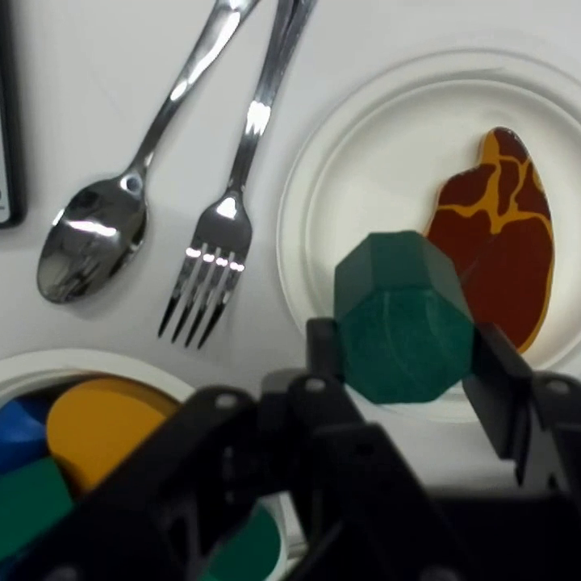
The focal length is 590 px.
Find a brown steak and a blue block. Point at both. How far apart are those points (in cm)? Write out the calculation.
Brown steak: pixel (497, 241), depth ≈ 23.9 cm
Blue block: pixel (12, 436), depth ≈ 23.2 cm
Difference in the image plane ≈ 20.7 cm
Depth difference = 23.9 - 23.2 = 0.7 cm
Distance = √(difference in the image plane² + depth difference²) = √(20.7² + 0.7²) = 20.7 cm
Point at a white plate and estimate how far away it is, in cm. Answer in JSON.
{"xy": [368, 162], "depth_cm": 24.8}
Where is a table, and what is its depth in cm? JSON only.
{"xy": [81, 105], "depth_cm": 25.7}
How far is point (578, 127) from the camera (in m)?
0.234
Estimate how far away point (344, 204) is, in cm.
25.1
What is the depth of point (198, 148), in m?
0.256
